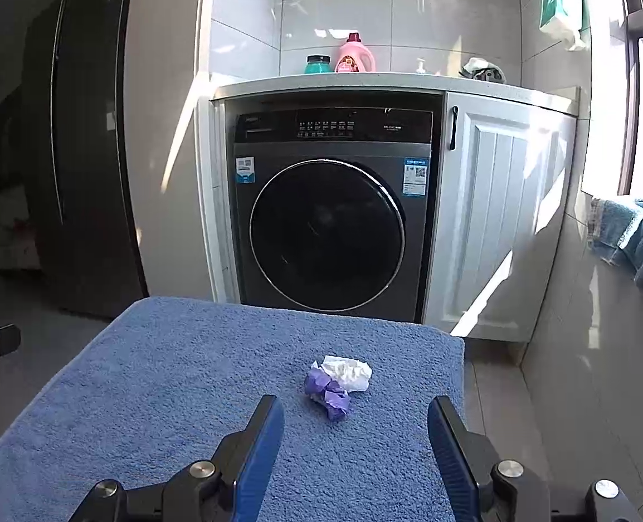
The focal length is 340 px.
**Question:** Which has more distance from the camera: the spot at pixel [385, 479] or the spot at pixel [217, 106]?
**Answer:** The spot at pixel [217, 106]

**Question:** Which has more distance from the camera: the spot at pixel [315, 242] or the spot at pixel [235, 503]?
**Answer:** The spot at pixel [315, 242]

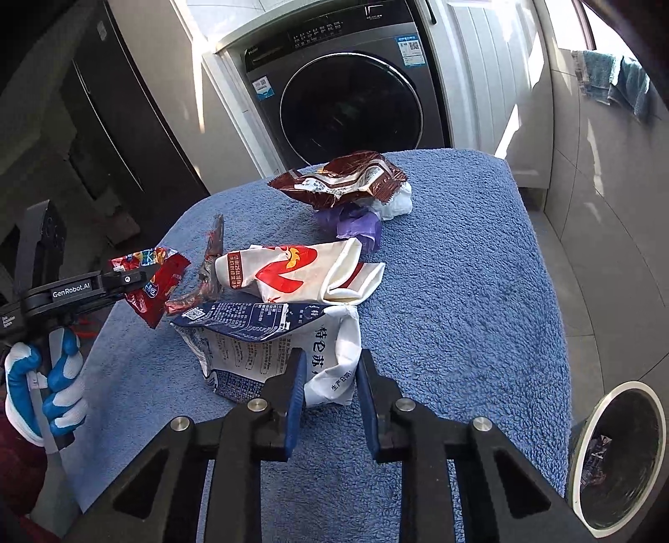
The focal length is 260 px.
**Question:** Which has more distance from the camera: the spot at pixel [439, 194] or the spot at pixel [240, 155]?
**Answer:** The spot at pixel [240, 155]

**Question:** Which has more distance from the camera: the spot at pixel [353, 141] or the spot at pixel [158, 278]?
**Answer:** The spot at pixel [353, 141]

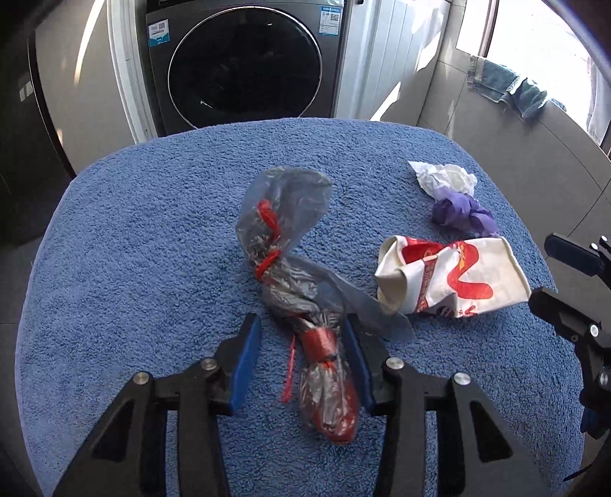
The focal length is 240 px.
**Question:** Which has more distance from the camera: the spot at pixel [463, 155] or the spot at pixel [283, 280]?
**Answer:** The spot at pixel [463, 155]

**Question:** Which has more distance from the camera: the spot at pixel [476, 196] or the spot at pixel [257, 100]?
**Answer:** The spot at pixel [257, 100]

